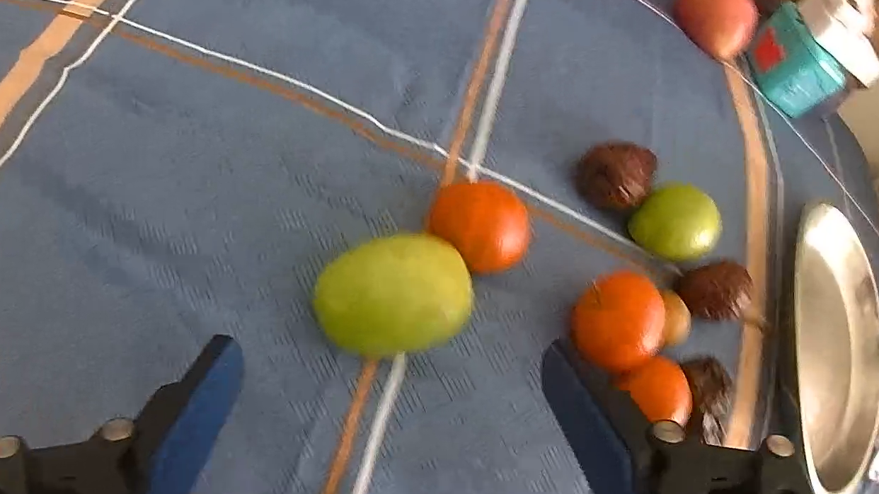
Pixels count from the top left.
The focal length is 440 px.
Out of the orange seen at [485, 221] and the green fruit seen at [395, 295], the one further from the camera is the orange.
The Euclidean distance from the green fruit seen at [395, 295] to the orange seen at [485, 221] measures 4.2 cm.
From the image, the width of the green fruit seen at [395, 295] is estimated at 4.8 cm.
